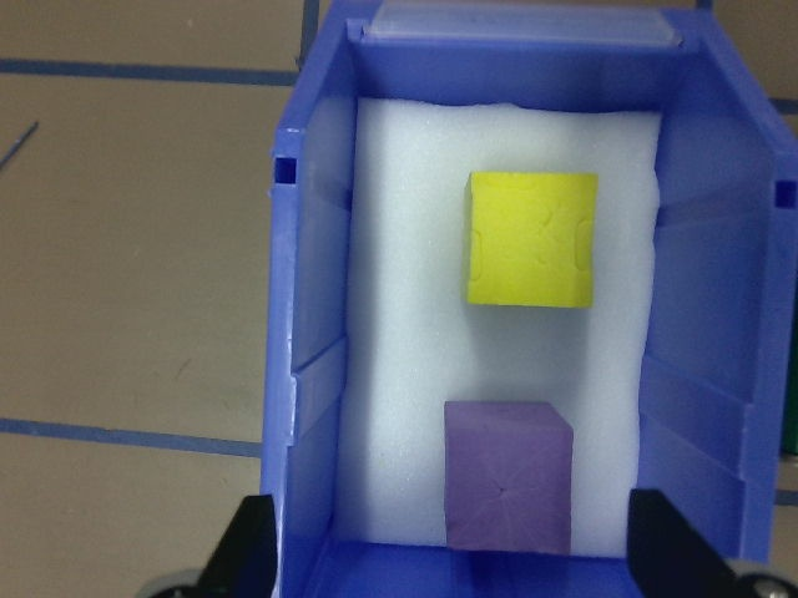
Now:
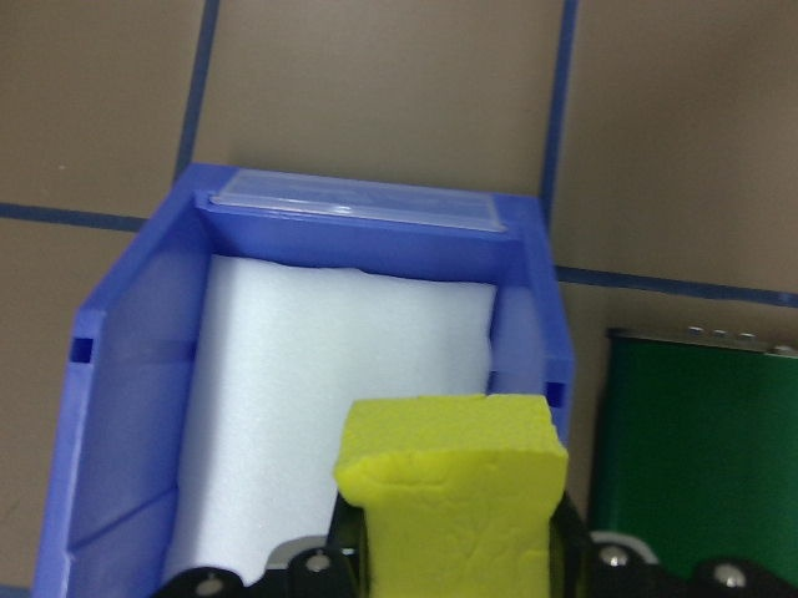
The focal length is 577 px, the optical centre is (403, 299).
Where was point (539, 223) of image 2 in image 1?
[722, 29]
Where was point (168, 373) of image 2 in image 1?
[337, 217]
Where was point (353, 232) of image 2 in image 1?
[516, 55]
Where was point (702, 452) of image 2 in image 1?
out of view
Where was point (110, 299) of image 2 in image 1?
[302, 120]
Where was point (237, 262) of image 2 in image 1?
[386, 103]
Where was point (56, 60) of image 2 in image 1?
out of view
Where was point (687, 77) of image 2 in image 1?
out of view
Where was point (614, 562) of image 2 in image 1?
on the gripper
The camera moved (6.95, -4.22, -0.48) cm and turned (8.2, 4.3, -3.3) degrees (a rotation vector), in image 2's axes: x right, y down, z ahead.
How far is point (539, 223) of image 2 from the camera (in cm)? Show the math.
Same point in image 1: (722, 29)
Lens distortion: small
Corrected for the turn = (722, 29) rotated by (-8.2, -4.3, 3.3) degrees = (665, 147)
Disparity in x = 665 − 539 = 126 px
Pixels from centre = 665 − 403 = 262 px
Depth = (focal length × move right − pixels from centre × move ahead) / disparity = (577 × 6.95 − 262 × (-0.48)) / 126 = (4010.15 − (-125.76)) / 126 = 4135.91 / 126 = 32.8 cm
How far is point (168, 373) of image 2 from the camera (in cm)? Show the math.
Same point in image 1: (337, 217)
Lens distortion: small
Corrected for the turn = (337, 217) rotated by (-8.2, -4.3, 3.3) degrees = (296, 295)
Disparity in x = 296 − 168 = 128 px
Pixels from centre = 296 − 403 = -107 px
Depth = (focal length × move right − pixels from centre × move ahead) / disparity = (577 × 6.95 − (-107) × (-0.48)) / 128 = (4010.15 − 51.36) / 128 = 3958.79 / 128 = 30.9 cm
